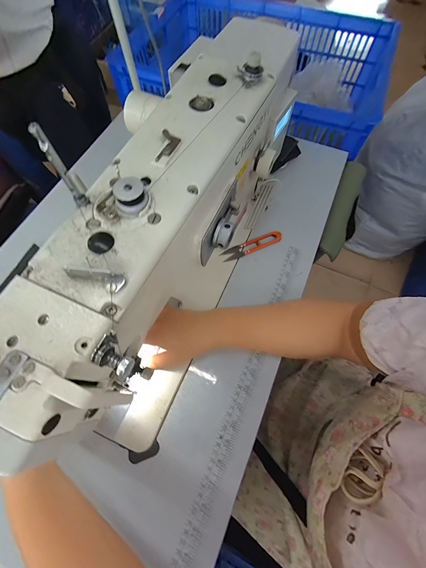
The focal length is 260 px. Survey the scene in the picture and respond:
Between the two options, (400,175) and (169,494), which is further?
(400,175)

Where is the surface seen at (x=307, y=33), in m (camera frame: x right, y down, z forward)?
(0.275, -0.731, 0.748)

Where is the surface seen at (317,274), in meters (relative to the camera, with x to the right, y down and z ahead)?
(0.520, -0.047, 1.274)

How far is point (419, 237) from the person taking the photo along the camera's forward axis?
1.152 m

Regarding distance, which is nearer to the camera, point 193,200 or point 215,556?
point 193,200

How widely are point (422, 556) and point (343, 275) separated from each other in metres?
1.239

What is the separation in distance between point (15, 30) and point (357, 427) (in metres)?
0.877

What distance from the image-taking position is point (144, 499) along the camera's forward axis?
1.079 feet

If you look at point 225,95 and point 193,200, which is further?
point 225,95

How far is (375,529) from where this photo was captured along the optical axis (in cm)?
21.5

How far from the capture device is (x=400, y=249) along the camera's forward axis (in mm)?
1241

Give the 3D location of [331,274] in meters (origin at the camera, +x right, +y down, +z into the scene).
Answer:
(0.592, -0.046, 1.280)

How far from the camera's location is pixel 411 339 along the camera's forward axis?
26.4cm

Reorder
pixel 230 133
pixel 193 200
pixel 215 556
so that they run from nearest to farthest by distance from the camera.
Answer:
pixel 193 200 < pixel 230 133 < pixel 215 556

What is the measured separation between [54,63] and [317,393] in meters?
0.897

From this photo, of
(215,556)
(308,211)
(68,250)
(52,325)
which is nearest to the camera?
(52,325)

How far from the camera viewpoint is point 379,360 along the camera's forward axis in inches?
12.05

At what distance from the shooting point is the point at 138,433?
1.164 feet

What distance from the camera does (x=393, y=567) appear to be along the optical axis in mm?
184

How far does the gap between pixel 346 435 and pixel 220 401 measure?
164 mm

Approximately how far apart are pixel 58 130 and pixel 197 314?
615 mm

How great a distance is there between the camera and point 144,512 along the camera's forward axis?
323 millimetres

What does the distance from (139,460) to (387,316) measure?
36.8 centimetres
